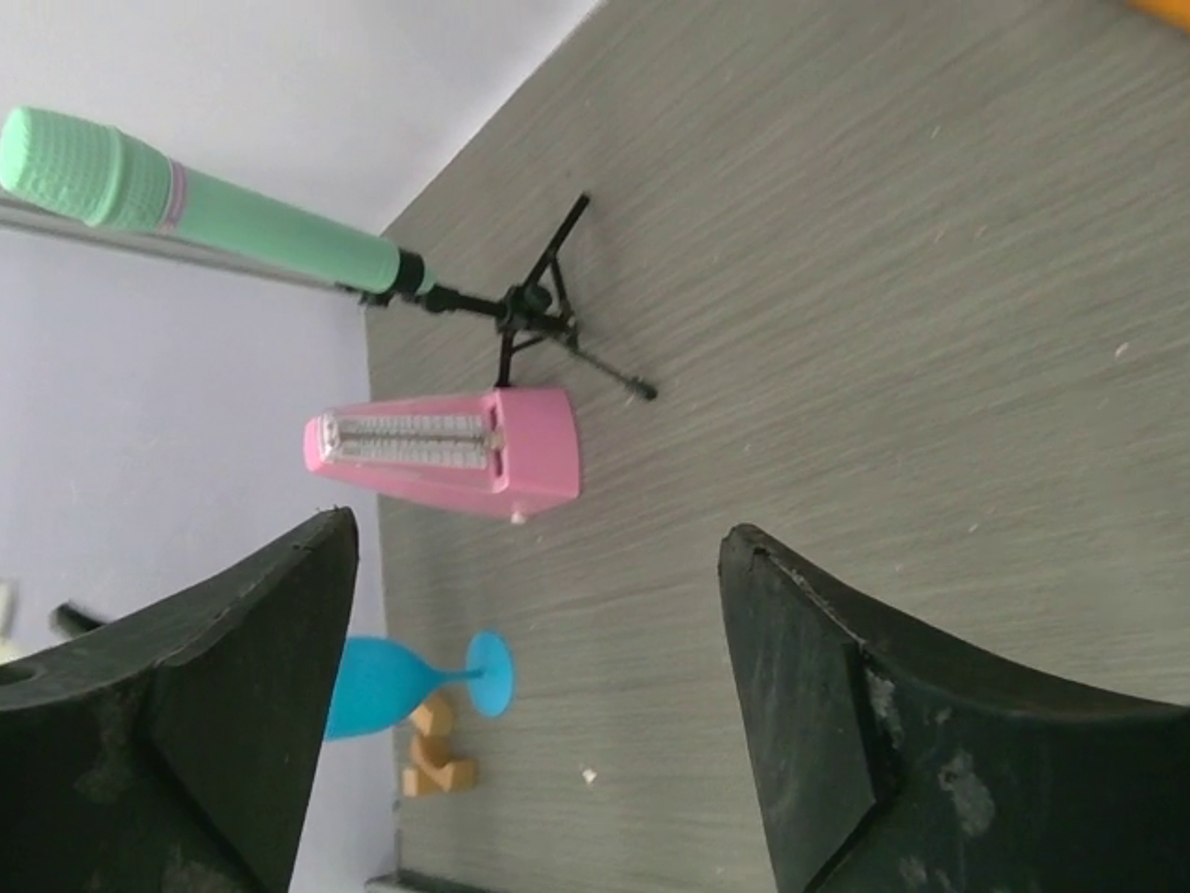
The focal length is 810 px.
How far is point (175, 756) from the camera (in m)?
0.08
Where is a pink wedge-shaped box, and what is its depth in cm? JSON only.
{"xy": [465, 454], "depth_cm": 60.3}
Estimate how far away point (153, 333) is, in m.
0.90
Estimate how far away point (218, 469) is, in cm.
90.3
